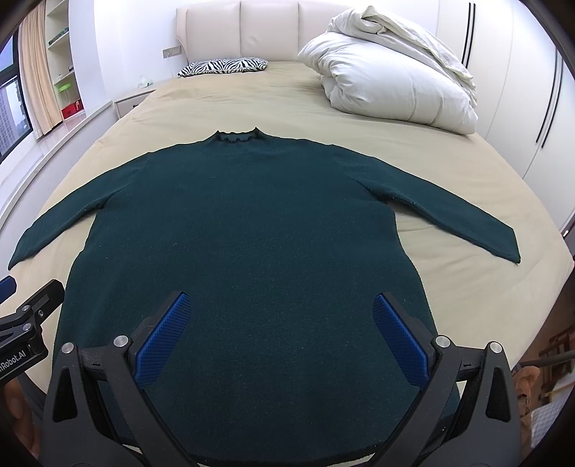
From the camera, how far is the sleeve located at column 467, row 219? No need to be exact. Close to 35 cm.
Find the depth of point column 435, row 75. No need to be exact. Depth: 56 cm.
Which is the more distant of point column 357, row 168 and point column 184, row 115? Point column 184, row 115 lies farther out.
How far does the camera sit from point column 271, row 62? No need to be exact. Around 141 cm.
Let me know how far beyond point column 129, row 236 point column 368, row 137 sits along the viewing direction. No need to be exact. I'd say 26 cm.
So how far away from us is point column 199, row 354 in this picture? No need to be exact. Roughly 20 cm from the viewpoint.
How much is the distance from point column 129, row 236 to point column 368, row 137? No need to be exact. ~61 cm
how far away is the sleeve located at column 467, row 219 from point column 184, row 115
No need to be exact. Approximately 87 cm.
